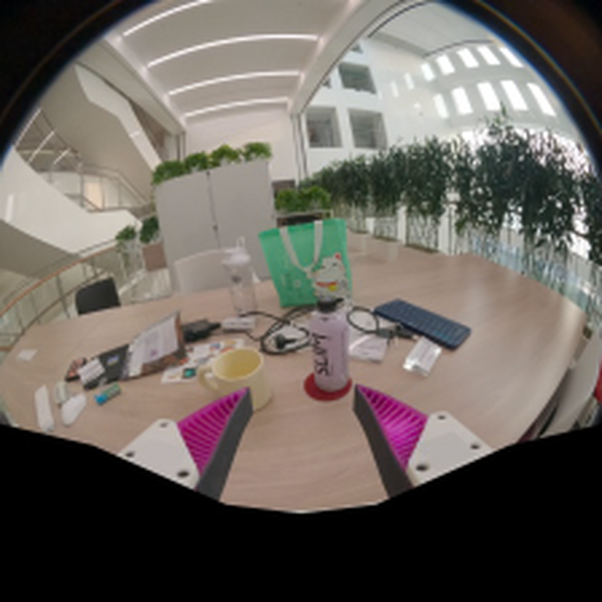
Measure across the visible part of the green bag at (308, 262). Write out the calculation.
Physical span ≈ 23.5 cm
Opposite edges: (270, 269), (344, 257)
Span in the image = √((344 - 270)² + (269 - 257)²) = 75 px
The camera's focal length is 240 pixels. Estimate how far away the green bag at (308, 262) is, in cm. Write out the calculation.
Distance = focal length × physical span / span in the image = 240 × 23.5 / 75 = 75.2 cm
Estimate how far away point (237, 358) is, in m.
0.413
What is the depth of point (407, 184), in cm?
266.6
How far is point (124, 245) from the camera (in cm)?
255.7
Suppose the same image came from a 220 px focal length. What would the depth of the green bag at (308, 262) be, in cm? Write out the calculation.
Distance = focal length × physical span / span in the image = 220 × 23.5 / 75 = 68.9 cm
